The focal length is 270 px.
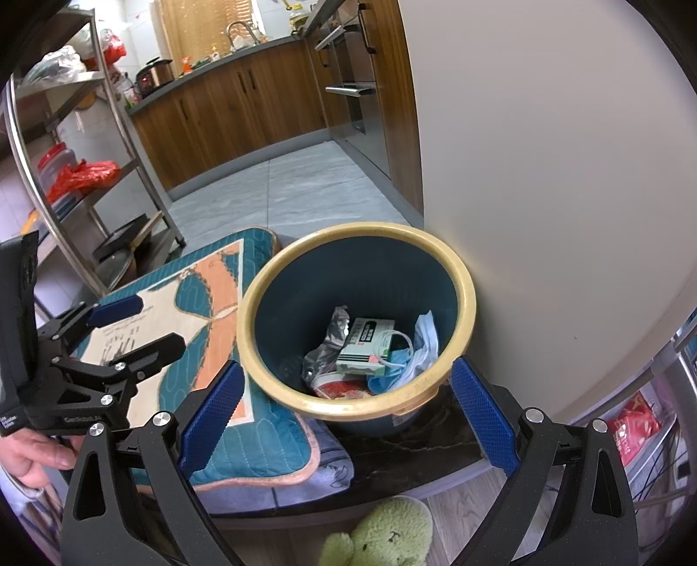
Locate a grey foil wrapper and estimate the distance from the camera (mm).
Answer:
[331, 340], 403 mm

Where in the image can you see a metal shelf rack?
[128,170]

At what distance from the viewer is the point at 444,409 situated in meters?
0.410

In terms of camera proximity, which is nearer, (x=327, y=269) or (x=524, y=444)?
(x=524, y=444)

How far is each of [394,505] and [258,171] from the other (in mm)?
1662

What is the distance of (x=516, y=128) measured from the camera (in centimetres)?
12.9

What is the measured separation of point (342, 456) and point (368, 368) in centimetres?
12.8

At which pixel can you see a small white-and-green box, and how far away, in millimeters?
(364, 346), 396 millimeters

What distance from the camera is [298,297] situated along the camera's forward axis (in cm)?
37.7

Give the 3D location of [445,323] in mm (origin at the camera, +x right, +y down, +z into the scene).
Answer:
(116, 43, 309)

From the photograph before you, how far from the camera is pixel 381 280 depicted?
0.394 meters

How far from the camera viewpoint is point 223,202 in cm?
125.1

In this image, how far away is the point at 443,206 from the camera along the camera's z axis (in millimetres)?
283

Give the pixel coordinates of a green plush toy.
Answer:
[384, 536]

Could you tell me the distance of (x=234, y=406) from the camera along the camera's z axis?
93mm

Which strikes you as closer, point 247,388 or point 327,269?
point 247,388

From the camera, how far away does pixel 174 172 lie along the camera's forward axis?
4.617 feet

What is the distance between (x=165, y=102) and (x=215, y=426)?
1.900 m

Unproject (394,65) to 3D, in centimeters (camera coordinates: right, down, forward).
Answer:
(9.4, -47.0, 41.6)

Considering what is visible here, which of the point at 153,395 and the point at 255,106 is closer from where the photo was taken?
the point at 153,395

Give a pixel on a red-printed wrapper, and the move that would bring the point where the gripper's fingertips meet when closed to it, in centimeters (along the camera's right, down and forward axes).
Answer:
(344, 388), offset (-0.8, 10.8, 24.1)

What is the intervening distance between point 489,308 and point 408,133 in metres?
0.453
